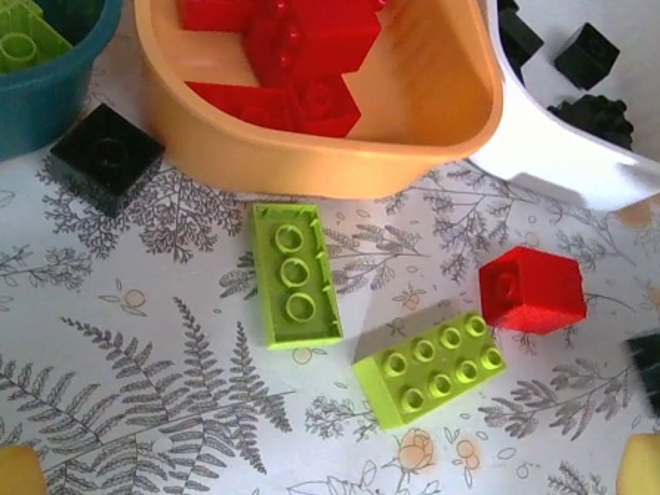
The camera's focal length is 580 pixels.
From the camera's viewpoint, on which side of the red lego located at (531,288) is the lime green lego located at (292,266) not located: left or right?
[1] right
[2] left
1
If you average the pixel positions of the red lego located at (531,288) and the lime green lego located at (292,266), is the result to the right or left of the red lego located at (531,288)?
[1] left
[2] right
1
